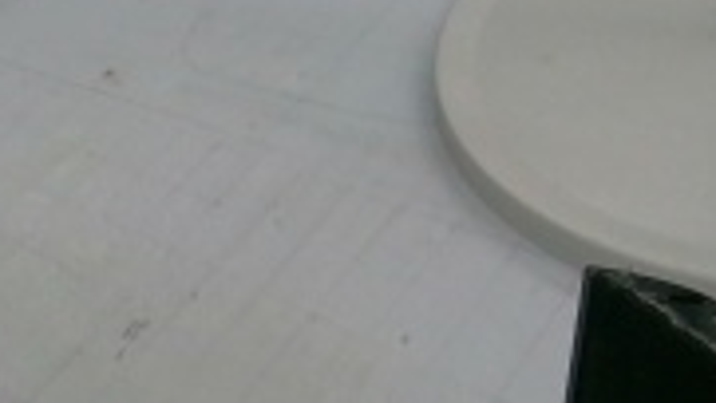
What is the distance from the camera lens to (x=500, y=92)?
0.946 feet

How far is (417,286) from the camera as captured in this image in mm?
252

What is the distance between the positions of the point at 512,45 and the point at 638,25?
0.038 m

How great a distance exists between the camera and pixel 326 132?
0.308 meters

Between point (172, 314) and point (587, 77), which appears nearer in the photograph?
point (172, 314)

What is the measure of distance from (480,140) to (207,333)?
0.330 ft

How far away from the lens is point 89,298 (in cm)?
27.1

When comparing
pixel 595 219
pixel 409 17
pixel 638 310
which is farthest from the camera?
pixel 409 17

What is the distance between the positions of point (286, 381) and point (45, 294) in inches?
3.80

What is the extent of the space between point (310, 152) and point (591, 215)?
9.9cm

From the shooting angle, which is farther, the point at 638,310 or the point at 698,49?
the point at 698,49

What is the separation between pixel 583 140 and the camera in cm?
26.7

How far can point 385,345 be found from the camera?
0.239m

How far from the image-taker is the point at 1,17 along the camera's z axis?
42.0 cm

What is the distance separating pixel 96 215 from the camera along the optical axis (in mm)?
300

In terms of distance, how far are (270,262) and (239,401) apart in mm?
51

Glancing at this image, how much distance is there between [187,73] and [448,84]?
0.114m

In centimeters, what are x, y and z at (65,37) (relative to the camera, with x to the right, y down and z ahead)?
(-13.7, -7.7, 39.3)

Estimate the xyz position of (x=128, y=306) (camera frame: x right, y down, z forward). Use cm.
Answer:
(-7.3, 3.3, 26.6)

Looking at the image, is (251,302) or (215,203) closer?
(251,302)

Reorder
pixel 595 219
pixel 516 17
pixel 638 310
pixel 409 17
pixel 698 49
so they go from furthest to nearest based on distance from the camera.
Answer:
pixel 409 17, pixel 516 17, pixel 698 49, pixel 595 219, pixel 638 310

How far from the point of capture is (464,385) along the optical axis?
227 mm

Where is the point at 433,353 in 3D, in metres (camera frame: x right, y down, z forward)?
(0.019, 0.041, 0.235)
